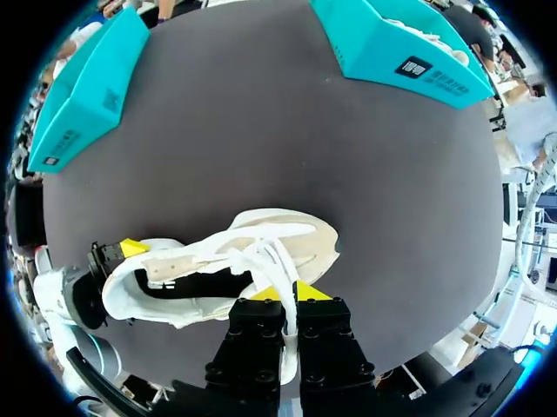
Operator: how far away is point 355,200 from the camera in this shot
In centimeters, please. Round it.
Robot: 24 cm
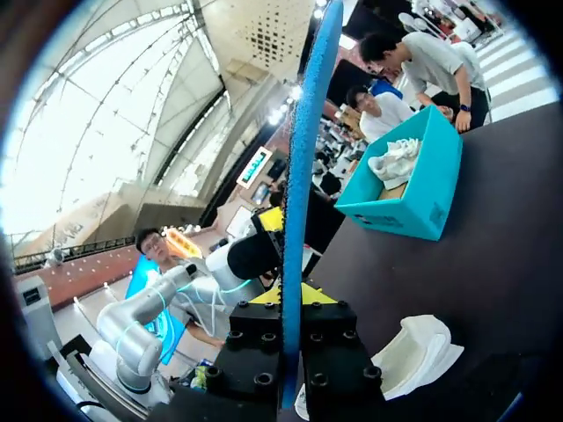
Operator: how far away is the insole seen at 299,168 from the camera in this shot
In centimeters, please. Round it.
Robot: 6 cm
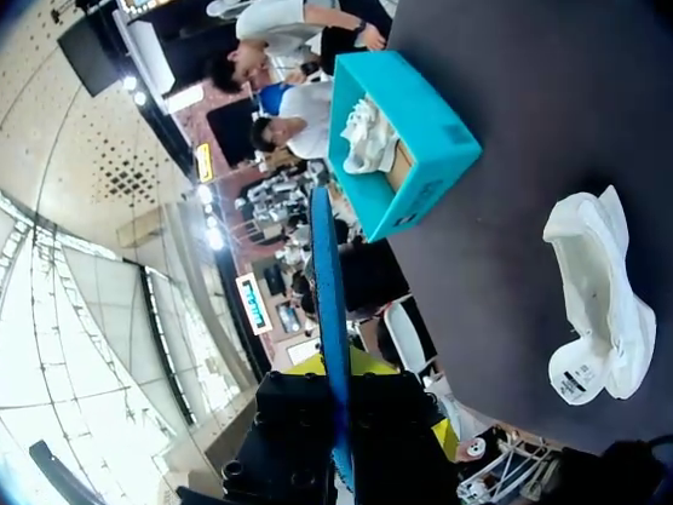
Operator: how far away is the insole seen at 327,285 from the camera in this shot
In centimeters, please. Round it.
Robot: 9 cm
